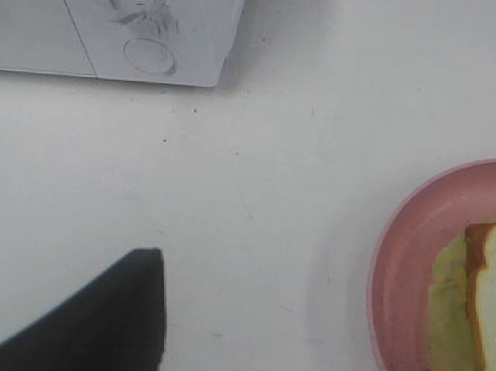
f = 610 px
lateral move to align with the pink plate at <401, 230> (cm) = right 4.6
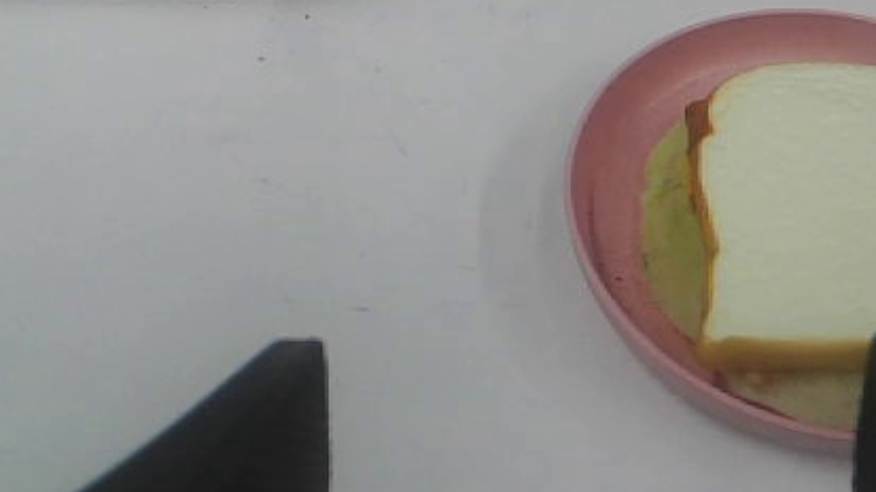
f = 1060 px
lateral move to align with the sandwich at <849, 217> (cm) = right 9.7
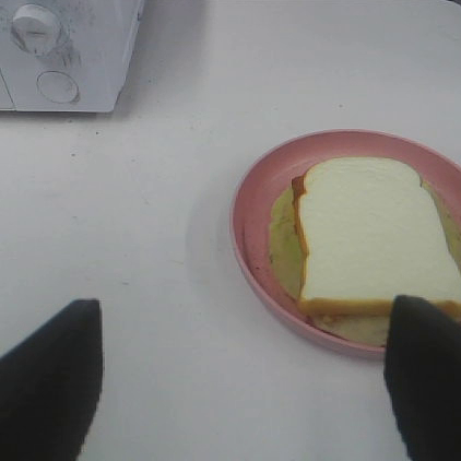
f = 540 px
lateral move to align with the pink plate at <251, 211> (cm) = right 1.3
